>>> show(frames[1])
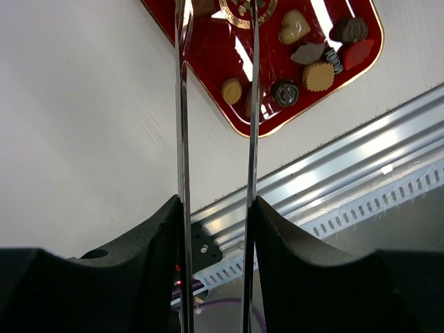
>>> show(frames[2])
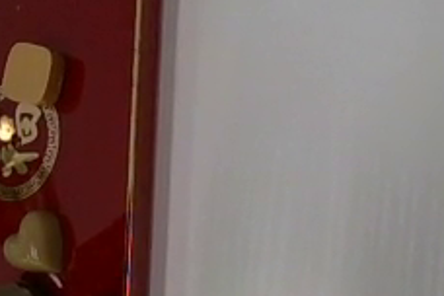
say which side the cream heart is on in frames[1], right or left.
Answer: Right
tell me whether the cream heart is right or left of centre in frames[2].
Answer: Left
